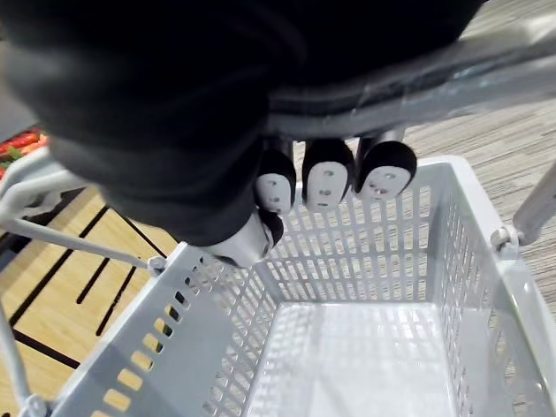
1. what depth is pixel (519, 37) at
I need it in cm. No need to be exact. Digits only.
5
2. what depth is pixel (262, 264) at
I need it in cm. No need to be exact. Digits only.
37
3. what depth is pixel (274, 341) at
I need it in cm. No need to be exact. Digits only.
37
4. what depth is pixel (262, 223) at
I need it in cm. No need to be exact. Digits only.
10
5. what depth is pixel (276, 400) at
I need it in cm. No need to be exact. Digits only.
31
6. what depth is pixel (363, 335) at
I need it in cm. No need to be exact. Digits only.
33
